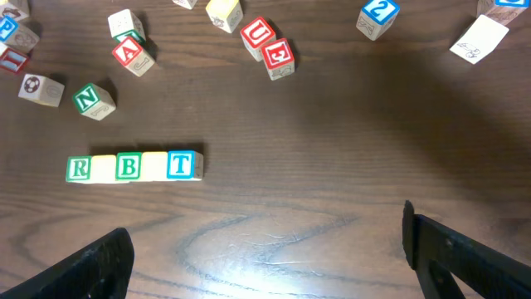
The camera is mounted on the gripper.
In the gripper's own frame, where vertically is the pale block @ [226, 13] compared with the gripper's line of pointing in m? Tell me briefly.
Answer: Target offset 0.084 m up.
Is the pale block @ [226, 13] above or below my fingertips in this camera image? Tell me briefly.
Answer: In the camera image, the pale block @ [226, 13] is above the fingertips.
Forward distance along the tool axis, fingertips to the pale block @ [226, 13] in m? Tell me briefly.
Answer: Approximately 0.272 m.
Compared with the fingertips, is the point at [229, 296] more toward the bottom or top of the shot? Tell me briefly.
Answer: The point at [229, 296] is nearer the bottom of the shot than the fingertips.
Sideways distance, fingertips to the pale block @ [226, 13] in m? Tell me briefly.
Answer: Around 0.044 m to the left.
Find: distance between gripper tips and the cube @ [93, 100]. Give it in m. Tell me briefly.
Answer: About 0.307 m.
